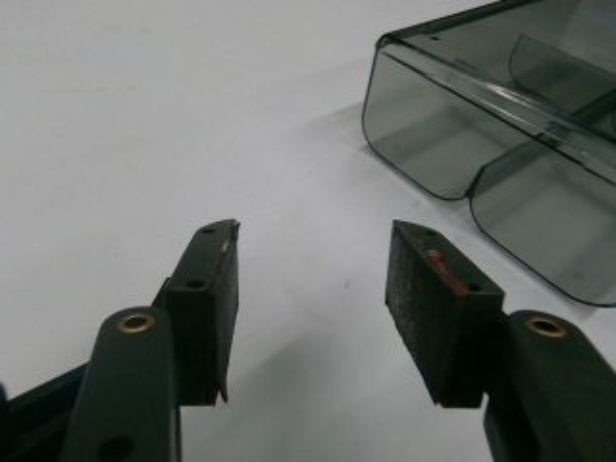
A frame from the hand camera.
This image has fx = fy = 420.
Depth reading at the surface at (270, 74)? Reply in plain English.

Somewhere near 9.5 inches.

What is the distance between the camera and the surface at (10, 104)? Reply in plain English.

Around 7.7 inches.

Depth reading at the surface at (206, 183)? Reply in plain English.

6.9 inches or so.

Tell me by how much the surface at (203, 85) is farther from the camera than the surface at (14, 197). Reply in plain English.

That's about 2.7 inches.

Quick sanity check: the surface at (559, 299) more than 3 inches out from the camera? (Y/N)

Y

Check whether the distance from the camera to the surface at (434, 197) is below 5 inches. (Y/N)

N

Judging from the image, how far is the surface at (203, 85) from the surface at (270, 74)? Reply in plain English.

My estimate is 1.6 inches.

